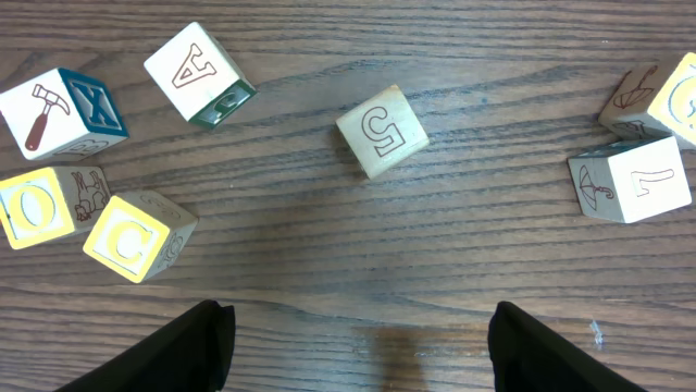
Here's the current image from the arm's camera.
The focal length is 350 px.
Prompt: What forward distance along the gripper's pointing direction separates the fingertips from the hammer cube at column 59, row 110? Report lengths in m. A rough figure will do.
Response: Along where the gripper points, the separation between its tips and the hammer cube at column 59, row 110 is 0.08 m.

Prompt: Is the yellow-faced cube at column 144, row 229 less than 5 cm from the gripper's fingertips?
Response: No

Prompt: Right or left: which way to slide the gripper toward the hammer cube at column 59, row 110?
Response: Measured against the claw, the hammer cube at column 59, row 110 lies left.

